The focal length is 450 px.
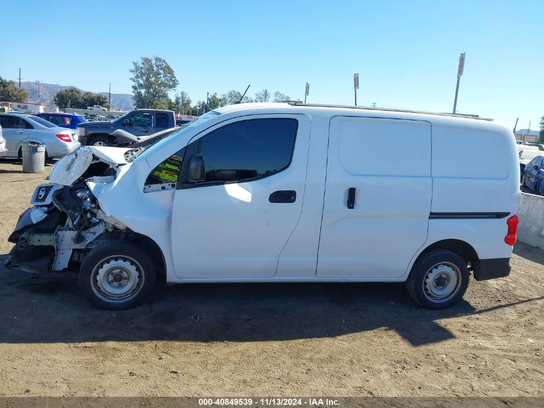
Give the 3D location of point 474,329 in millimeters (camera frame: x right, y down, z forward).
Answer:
(2131, 1325, 4768)

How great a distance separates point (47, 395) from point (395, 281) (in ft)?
11.5

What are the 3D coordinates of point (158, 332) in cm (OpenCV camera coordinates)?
(-106, 120, 422)

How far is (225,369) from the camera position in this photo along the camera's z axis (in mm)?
3678

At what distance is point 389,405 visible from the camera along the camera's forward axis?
3363 mm

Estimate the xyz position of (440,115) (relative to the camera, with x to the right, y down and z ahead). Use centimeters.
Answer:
(187, -99, 503)

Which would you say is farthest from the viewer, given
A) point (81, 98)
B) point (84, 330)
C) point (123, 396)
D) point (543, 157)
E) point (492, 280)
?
point (81, 98)

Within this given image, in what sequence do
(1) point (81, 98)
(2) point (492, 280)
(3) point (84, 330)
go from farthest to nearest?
(1) point (81, 98)
(2) point (492, 280)
(3) point (84, 330)

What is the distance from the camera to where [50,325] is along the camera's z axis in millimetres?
4259

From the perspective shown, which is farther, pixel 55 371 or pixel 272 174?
pixel 272 174

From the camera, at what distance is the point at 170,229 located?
4.39 meters

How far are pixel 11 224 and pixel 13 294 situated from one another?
3.02 m

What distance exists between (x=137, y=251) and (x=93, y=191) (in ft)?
2.39

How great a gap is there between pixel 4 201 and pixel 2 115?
6.67 meters

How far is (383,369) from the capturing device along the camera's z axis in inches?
151

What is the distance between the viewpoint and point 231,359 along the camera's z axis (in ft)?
12.6

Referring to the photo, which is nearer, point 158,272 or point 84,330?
point 84,330

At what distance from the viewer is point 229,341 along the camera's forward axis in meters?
4.16

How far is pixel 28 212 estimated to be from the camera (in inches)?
201

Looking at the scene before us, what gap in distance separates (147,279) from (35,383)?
4.61 ft

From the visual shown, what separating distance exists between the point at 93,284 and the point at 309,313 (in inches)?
88.0

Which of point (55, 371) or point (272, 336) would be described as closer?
point (55, 371)

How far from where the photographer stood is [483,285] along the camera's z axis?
20.2 feet
